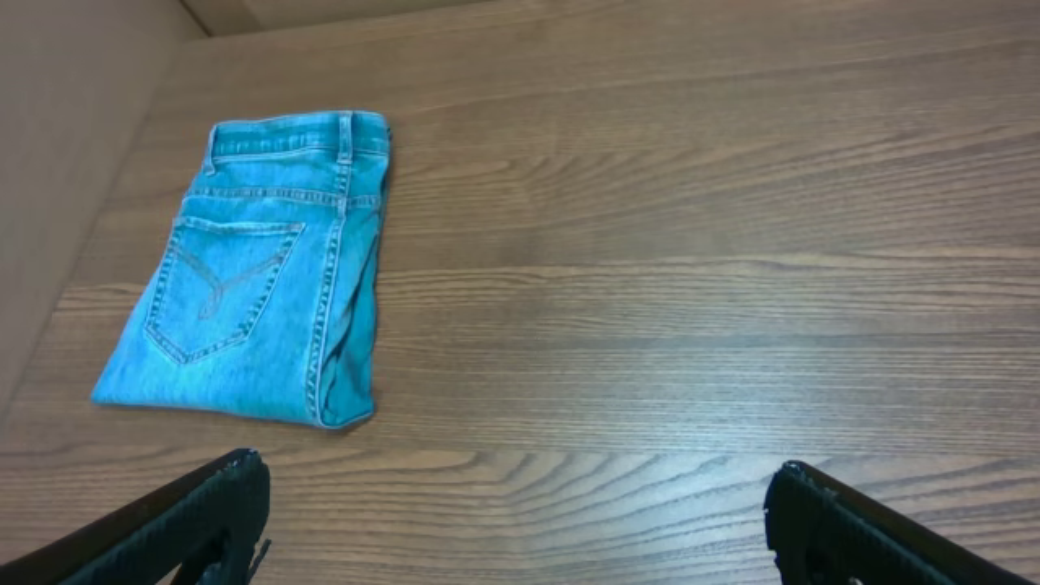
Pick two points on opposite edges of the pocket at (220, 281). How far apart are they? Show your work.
True size ≈ 13.3 cm
Endpoints: (195, 359), (239, 223)
Size in the image = sqrt((239 - 195)^2 + (359 - 223)^2) = 143 px
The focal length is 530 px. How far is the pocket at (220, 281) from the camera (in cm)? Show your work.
Distance = focal length * true size / size in the image = 530 * 13.3 / 143 = 49.3 cm
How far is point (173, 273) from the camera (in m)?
0.50
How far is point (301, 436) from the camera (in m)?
0.43
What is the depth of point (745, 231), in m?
0.45
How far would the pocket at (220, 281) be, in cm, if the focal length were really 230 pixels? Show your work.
Distance = focal length * true size / size in the image = 230 * 13.3 / 143 = 21.4 cm
